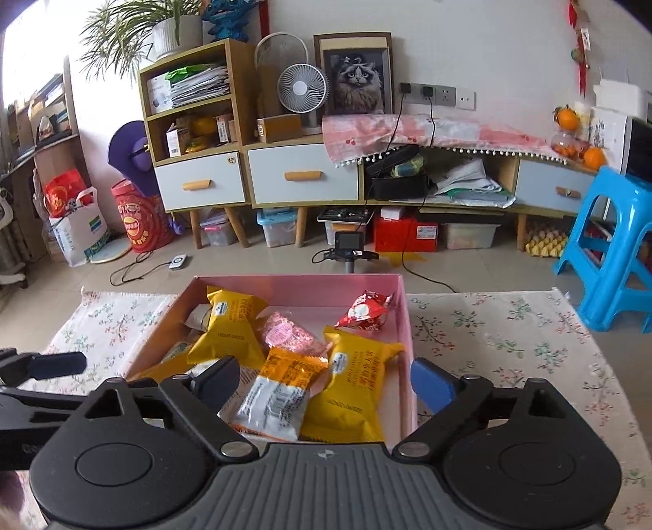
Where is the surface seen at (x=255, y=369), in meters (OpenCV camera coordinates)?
(-0.063, 0.071, 0.253)

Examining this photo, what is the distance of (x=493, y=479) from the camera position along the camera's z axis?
0.138 ft

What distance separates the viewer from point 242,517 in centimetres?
3.7

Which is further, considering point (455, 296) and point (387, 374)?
point (455, 296)

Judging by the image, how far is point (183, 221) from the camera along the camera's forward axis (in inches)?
46.55

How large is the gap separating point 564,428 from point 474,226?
1.090 metres

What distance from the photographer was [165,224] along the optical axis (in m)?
1.234

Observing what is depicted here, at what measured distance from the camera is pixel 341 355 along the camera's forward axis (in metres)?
0.232

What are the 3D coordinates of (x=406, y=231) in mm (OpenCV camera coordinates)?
(275, -196, 1017)

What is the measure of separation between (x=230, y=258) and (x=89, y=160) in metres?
1.162

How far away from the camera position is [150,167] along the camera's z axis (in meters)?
1.013

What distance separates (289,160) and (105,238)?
1.208 meters

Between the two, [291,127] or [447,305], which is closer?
[447,305]

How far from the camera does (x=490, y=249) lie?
1047 millimetres

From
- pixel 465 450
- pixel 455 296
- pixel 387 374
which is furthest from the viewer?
pixel 455 296

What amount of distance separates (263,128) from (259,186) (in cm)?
20.6

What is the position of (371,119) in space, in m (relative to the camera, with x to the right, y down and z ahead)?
(0.142, -0.551, 0.876)

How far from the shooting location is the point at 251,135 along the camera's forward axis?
940 mm

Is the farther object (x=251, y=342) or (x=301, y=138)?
(x=301, y=138)

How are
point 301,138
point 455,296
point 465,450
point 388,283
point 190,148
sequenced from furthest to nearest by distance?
point 190,148 > point 301,138 > point 455,296 > point 388,283 > point 465,450

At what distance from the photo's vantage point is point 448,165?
3.090ft

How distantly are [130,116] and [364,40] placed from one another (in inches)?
43.80

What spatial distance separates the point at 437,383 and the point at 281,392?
0.126m
